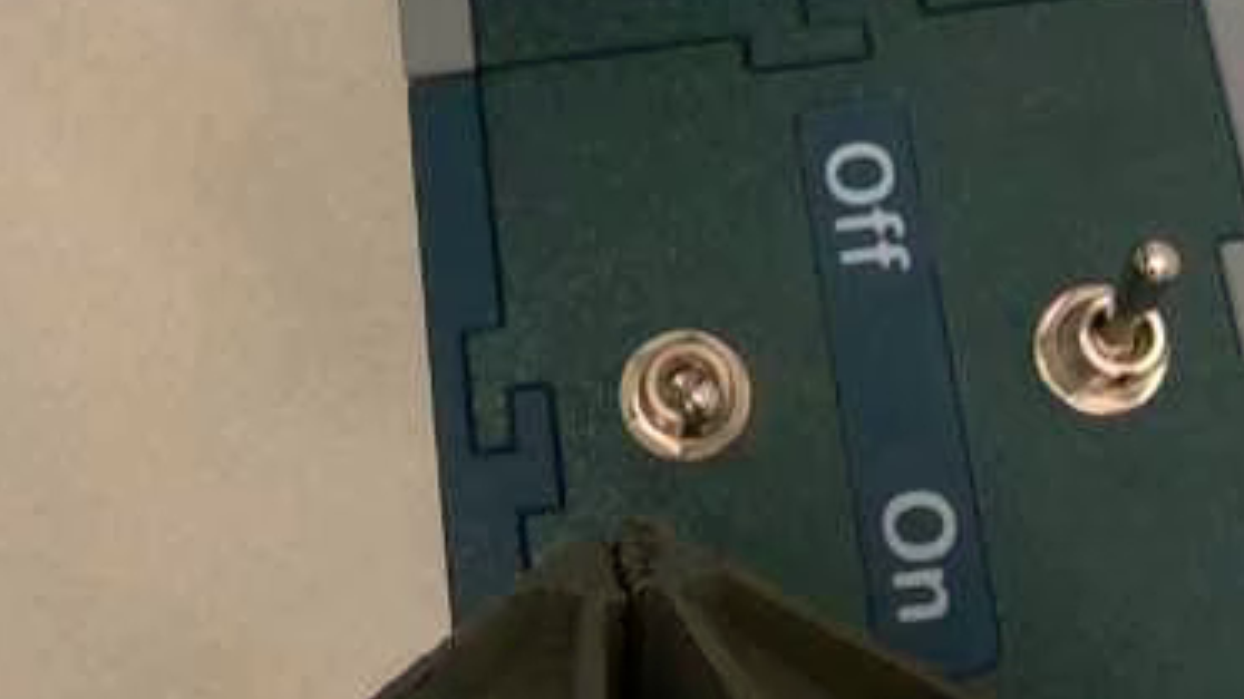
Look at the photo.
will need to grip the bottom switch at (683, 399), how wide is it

approx. 17 millimeters

